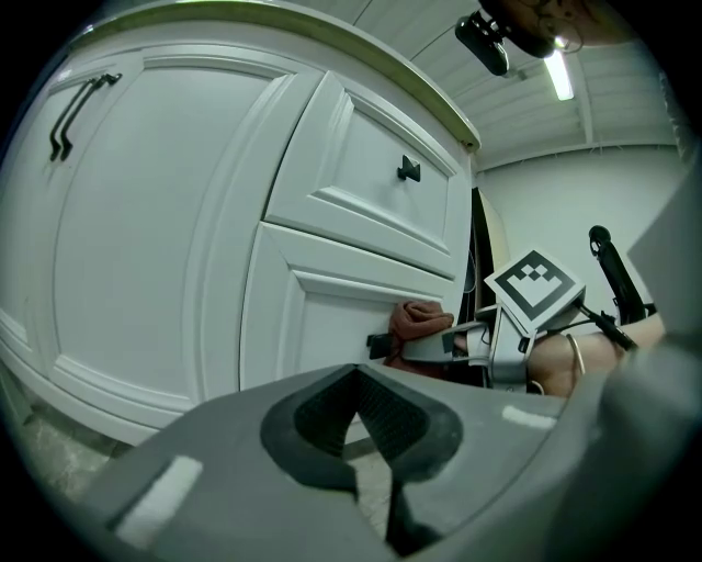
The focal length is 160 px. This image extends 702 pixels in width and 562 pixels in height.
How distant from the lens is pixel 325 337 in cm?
15.9

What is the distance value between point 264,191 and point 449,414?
0.601 ft

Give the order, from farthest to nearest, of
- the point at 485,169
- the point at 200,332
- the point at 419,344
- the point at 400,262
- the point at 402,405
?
the point at 485,169 → the point at 400,262 → the point at 419,344 → the point at 200,332 → the point at 402,405

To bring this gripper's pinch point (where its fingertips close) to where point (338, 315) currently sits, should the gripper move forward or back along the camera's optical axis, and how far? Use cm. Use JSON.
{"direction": "forward", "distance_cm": 5.5}

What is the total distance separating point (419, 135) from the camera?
0.628 feet

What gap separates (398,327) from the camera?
7.12 inches

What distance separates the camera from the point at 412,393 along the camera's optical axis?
0.220 feet

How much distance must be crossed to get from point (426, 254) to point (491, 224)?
6.849ft

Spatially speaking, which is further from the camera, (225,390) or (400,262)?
(400,262)

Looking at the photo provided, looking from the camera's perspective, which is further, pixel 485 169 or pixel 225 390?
pixel 485 169

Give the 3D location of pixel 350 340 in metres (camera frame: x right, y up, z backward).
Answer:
(-0.001, -0.065, -0.174)

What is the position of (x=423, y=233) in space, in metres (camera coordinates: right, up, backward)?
(0.100, 0.066, -0.212)

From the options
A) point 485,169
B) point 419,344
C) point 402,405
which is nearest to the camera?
point 402,405

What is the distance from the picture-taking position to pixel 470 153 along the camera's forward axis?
11.30 inches

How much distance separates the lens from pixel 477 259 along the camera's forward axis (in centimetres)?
147.2

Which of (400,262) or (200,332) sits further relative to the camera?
(400,262)

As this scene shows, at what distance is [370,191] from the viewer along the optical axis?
170mm

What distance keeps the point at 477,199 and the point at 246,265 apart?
2.267 metres

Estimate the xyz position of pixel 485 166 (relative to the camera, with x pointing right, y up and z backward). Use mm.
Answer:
(2269, 1952, -2001)

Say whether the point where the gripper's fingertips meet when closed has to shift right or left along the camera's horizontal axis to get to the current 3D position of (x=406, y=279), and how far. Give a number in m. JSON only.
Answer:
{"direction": "right", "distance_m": 0.060}

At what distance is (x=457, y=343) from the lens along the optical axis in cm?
13.7

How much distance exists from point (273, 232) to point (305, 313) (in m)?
0.076

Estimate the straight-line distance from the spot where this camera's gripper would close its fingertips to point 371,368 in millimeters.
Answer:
12

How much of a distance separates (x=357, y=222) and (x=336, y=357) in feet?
0.468

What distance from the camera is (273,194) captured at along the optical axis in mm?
122

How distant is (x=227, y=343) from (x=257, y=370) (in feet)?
0.117

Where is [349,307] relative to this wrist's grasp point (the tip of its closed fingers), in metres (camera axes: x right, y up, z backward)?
(-0.010, 0.026, -0.060)
